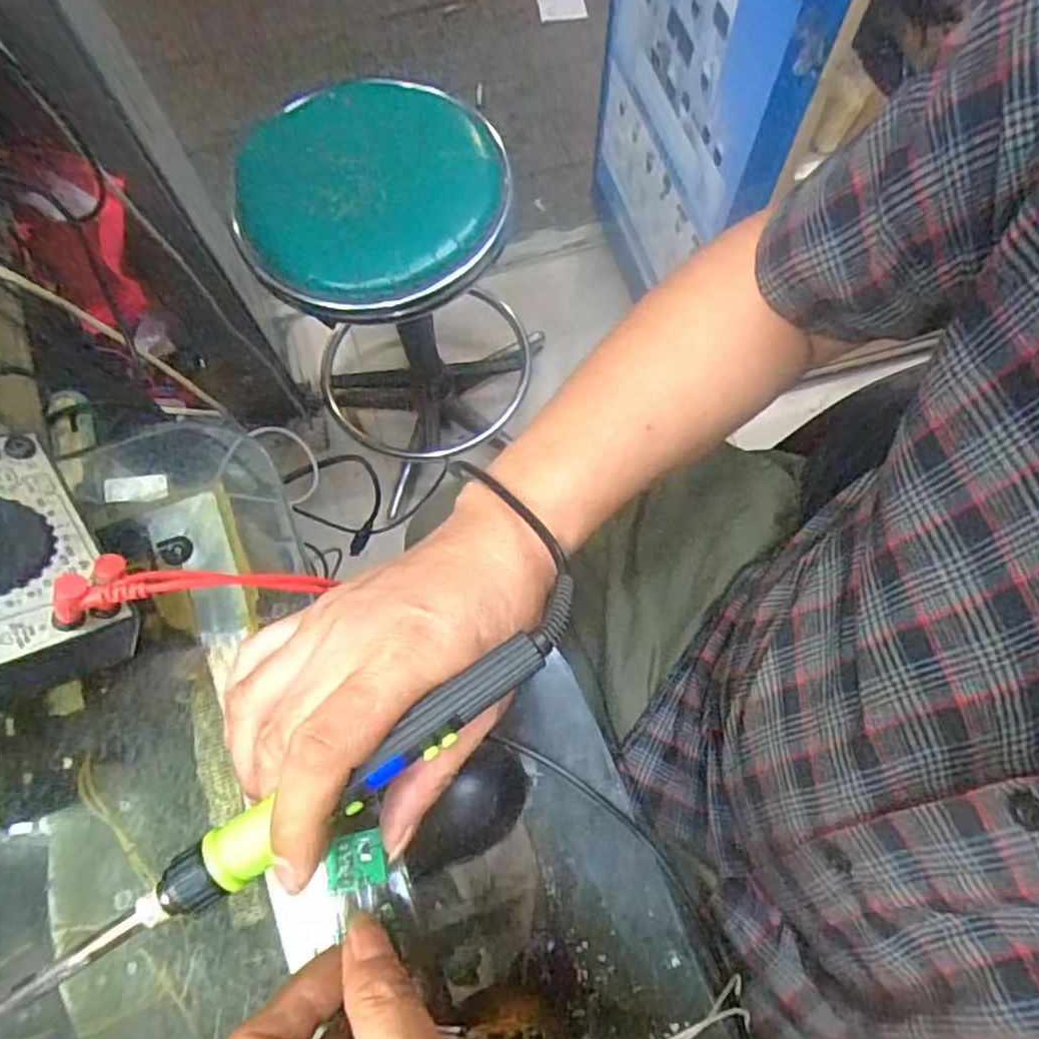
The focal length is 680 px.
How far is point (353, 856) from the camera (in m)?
0.268
